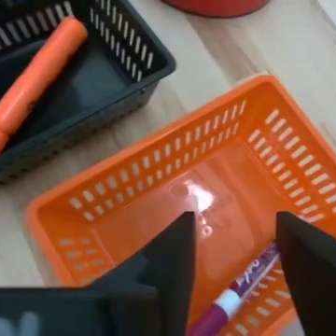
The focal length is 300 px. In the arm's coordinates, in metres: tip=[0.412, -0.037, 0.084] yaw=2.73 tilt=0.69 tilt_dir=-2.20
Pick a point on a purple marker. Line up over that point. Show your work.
Purple marker: pixel (236, 289)
Where the gripper would land: (198, 241)
Error right in the picture ≈ 0.018 m
Error up in the picture ≈ -0.028 m
Picture right, in the arm's axes = (cos(yaw), sin(yaw)) = (cos(2.73), sin(2.73)) = (-0.916, 0.400)
Picture up, in the arm's axes = (-sin(yaw), cos(yaw)) = (-0.400, -0.916)
Move = error right × picture right + error up × picture up = 0.018 × (-0.916, 0.400) + (-0.028) × (-0.400, -0.916) = (-0.005, 0.033) m
Target = tip + move = (0.412, -0.037) + (-0.005, 0.033) = (0.407, -0.004) m
Distance to move = √((-0.005)² + 0.033²) = 0.033 m
Lined up before moving (within 0.02 m)? 0.033 ≥ 0.02, so no
